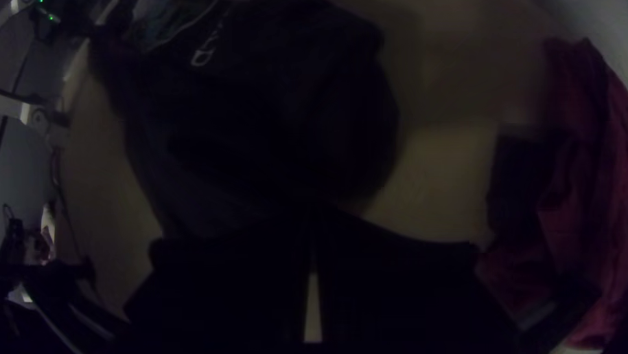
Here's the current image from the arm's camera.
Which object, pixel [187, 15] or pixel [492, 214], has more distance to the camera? Pixel [187, 15], I'd say.
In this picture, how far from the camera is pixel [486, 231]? It's about 5.6 in away.
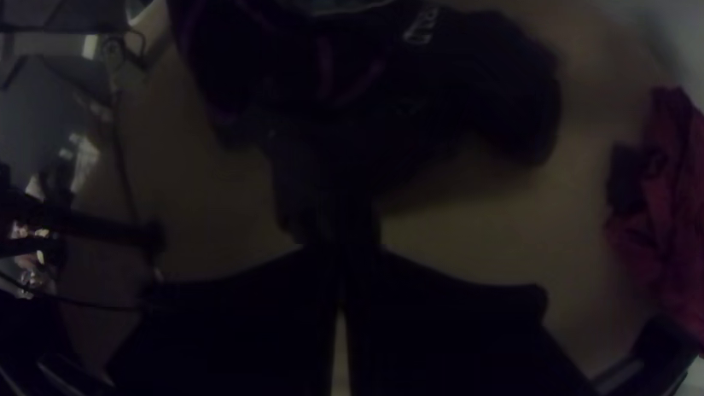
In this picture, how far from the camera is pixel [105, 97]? It's about 17.4 in away.
